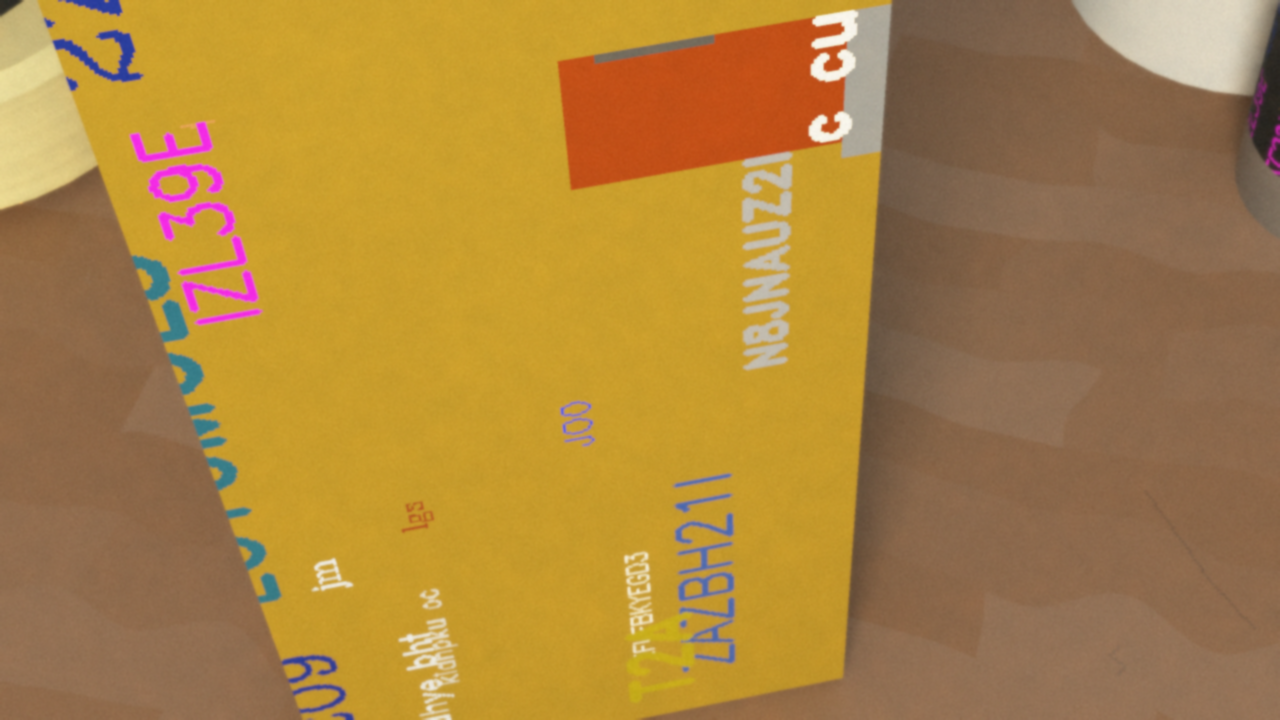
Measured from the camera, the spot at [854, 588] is 14.0 inches away.
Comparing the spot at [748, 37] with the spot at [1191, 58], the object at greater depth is the spot at [1191, 58].
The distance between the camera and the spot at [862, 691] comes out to 13.5 inches.
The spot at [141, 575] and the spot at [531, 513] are 4.3 inches apart.
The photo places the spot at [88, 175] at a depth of 16.8 inches.
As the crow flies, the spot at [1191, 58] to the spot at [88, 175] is 9.3 inches.
